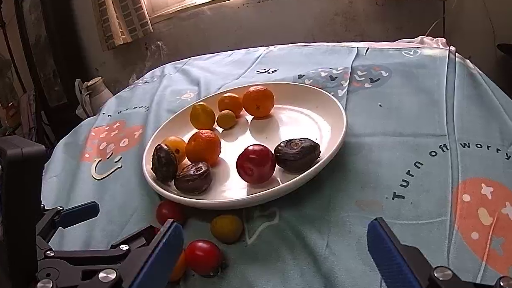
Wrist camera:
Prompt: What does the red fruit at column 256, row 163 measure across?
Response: 3.7 cm

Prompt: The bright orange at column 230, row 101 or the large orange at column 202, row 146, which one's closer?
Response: The large orange

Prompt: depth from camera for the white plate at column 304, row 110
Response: 35.8 cm

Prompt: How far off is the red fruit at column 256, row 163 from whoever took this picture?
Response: 23.9 cm

